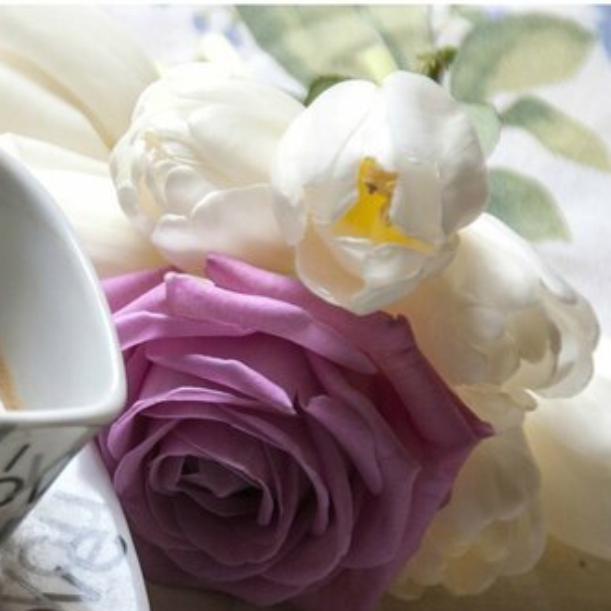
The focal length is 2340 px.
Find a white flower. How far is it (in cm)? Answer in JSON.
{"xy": [377, 187], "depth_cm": 43.4}
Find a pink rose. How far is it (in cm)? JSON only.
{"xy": [277, 440], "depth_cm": 44.1}
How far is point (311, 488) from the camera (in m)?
0.454
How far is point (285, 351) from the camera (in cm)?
44.7
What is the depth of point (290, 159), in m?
0.439
